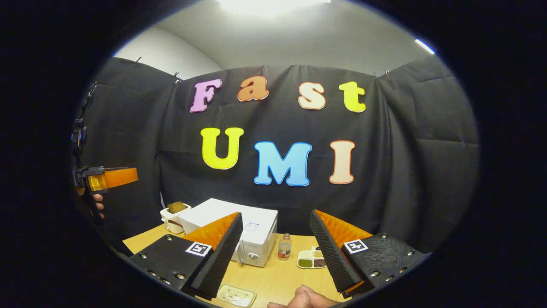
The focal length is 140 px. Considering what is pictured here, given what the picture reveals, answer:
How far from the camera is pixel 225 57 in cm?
177.7

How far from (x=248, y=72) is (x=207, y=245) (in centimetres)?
110.0

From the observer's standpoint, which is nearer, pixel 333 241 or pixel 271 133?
pixel 333 241

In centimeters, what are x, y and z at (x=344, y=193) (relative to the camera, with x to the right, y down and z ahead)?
(41.8, 24.4, 71.2)

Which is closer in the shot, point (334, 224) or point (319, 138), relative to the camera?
point (334, 224)

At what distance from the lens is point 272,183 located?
79.5 centimetres

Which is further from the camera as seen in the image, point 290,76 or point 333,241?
point 290,76

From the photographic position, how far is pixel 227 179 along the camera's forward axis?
0.85m

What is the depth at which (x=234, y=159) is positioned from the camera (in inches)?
32.81

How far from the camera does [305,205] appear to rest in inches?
29.84

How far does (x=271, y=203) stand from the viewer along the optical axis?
0.80m

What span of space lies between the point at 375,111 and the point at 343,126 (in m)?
0.29

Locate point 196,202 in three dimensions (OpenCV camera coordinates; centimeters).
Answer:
(-59.2, 39.0, 88.0)

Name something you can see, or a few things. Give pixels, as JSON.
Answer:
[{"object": "tan wooden worktop", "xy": [277, 280]}, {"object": "small clear plastic bottle", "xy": [283, 248]}, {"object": "white divided dish", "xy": [312, 259]}]

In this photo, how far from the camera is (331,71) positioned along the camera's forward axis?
738mm

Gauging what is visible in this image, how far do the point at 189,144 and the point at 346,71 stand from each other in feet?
4.37

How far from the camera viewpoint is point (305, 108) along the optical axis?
760 mm

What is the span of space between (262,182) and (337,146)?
49.9 centimetres
